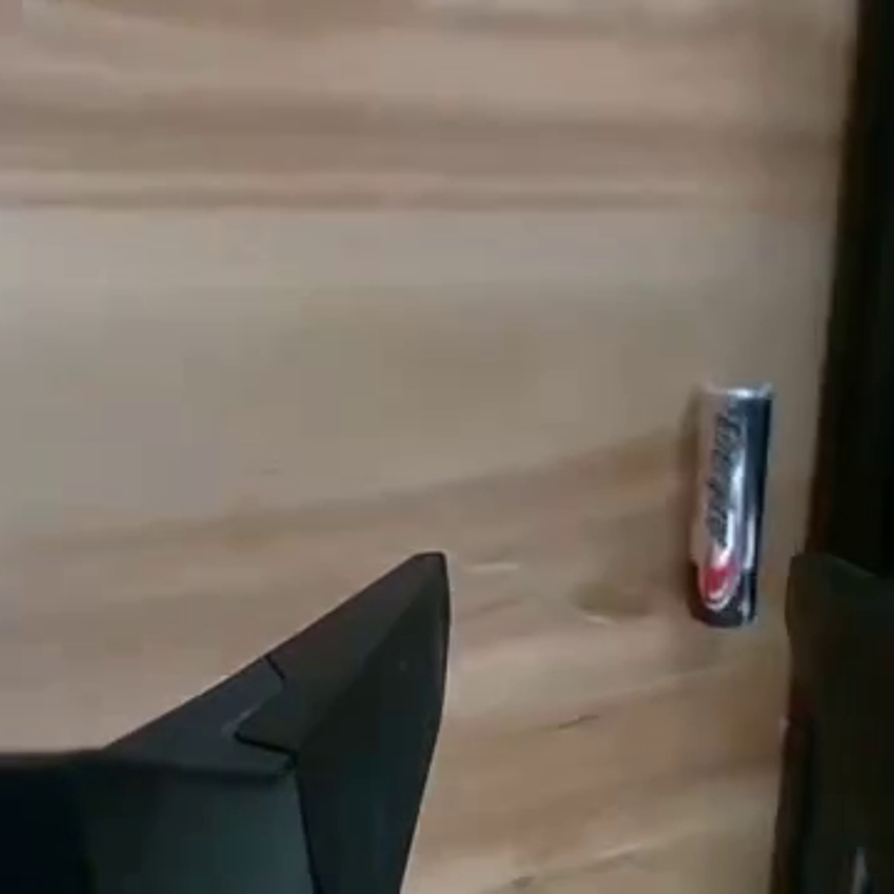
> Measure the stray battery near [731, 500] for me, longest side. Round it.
0.05 meters
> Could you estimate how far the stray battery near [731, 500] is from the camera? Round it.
0.17 meters
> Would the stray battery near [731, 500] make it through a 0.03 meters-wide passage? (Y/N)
Y
